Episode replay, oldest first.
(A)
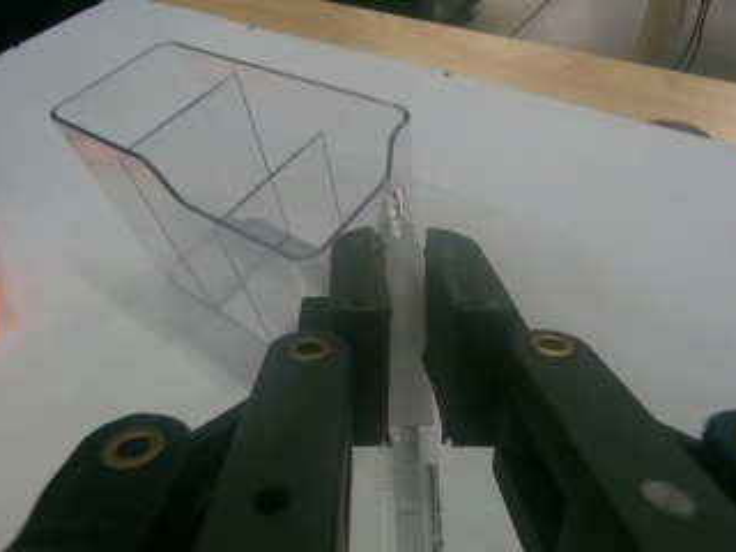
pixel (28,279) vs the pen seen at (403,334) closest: The pen seen at (403,334)
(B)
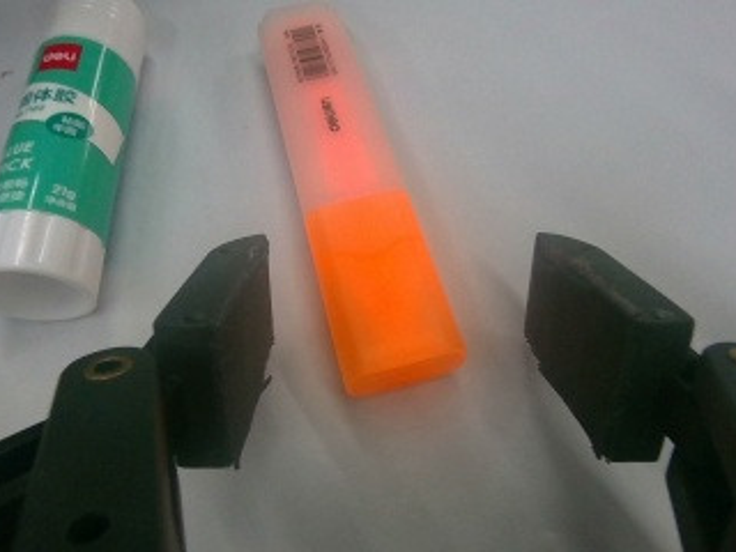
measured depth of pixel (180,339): 6.6cm
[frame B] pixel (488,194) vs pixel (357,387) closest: Pixel (357,387)
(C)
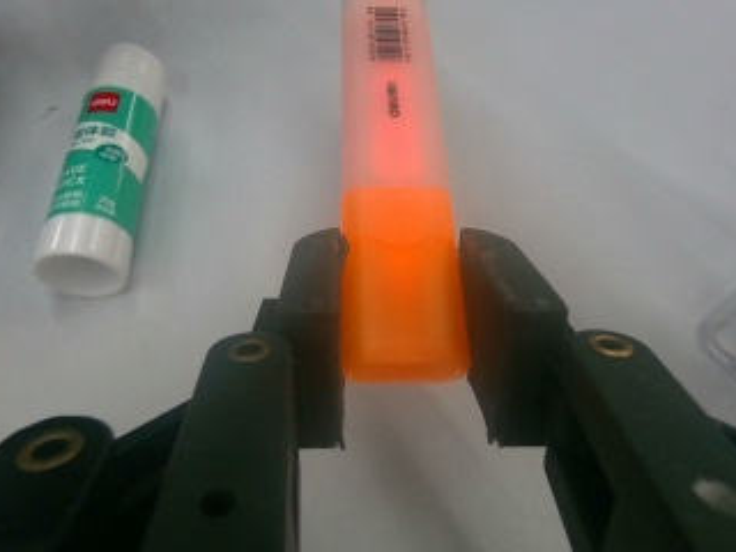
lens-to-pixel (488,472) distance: 12.6cm
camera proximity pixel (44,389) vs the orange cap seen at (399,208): The orange cap seen at (399,208)
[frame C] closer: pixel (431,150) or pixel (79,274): Pixel (431,150)
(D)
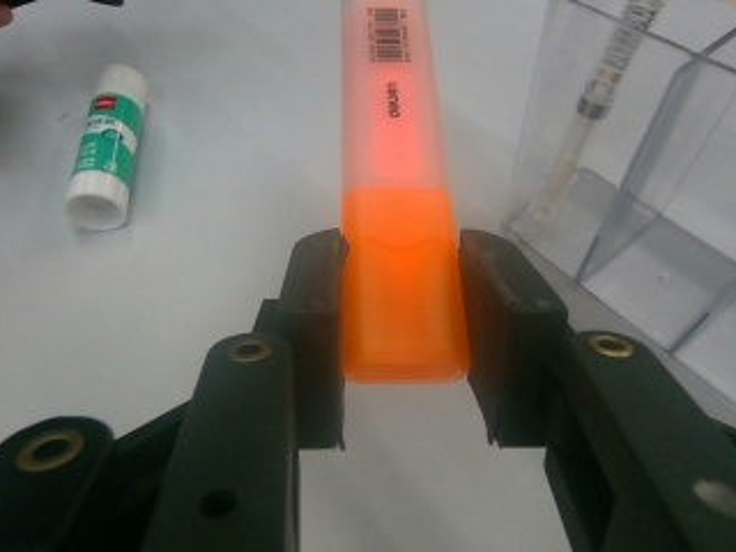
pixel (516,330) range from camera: 7.4cm
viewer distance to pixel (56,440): 6.0cm
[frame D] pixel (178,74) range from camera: 30.1cm
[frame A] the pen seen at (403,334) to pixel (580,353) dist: 3.2cm
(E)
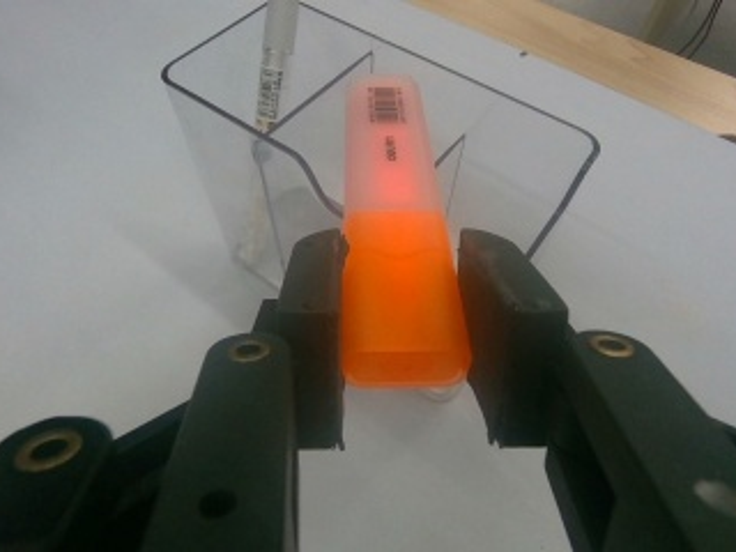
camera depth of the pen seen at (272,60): 18.5cm
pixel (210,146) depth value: 17.0cm
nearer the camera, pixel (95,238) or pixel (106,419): Pixel (106,419)
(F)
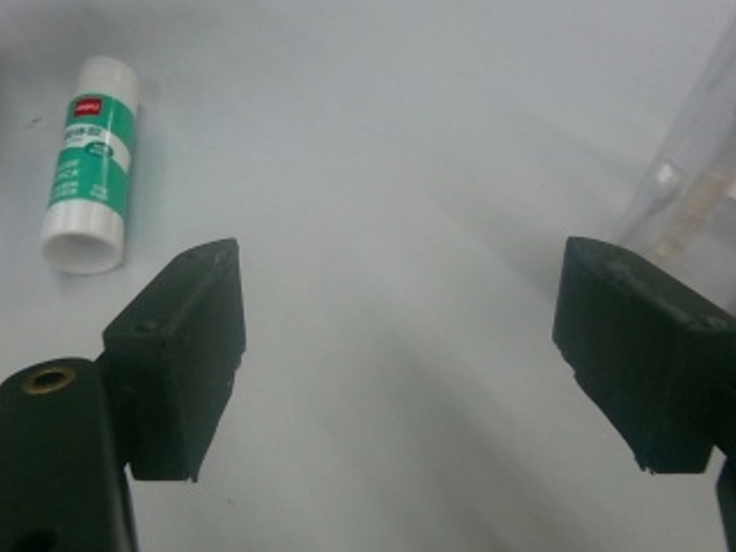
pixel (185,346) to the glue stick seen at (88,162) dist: 14.0cm
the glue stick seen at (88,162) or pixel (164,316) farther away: The glue stick seen at (88,162)
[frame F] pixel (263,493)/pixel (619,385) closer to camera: Pixel (619,385)
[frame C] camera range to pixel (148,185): 18.1cm
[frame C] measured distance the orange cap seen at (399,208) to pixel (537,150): 11.2cm
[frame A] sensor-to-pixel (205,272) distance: 21.0cm
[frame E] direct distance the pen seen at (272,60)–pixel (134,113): 15.3cm
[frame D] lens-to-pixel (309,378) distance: 7.8cm
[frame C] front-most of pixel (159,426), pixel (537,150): Pixel (159,426)
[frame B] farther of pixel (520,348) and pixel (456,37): Pixel (456,37)
